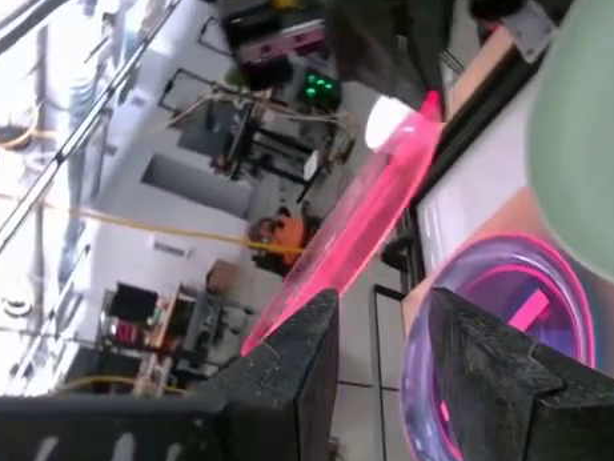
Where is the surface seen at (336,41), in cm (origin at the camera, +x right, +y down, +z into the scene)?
(1.6, -10.2, 23.5)

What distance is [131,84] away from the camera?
499.7 centimetres

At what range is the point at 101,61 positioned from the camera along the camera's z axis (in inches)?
190.39

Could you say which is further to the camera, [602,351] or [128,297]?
[128,297]

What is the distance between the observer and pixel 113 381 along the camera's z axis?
8.860ft

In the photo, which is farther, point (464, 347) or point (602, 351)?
point (602, 351)

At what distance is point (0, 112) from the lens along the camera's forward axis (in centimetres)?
416.6

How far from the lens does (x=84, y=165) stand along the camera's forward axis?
16.141 feet

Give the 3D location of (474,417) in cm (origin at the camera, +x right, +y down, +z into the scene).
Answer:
(3.2, 3.5, 7.7)

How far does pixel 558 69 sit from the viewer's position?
21.5 cm

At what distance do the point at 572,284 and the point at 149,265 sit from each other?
206.48 inches

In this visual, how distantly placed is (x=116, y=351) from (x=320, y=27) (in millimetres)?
2932

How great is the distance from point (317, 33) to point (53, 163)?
5180mm

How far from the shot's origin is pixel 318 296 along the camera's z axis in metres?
0.10

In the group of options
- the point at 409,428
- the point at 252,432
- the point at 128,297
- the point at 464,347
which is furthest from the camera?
the point at 128,297

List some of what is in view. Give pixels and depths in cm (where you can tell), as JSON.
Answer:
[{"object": "purple plate", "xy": [496, 296], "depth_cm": 26.7}, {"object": "pink plate", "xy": [366, 215]}]

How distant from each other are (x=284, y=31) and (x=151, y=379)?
282.9cm

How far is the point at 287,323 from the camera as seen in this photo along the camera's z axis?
8.5cm
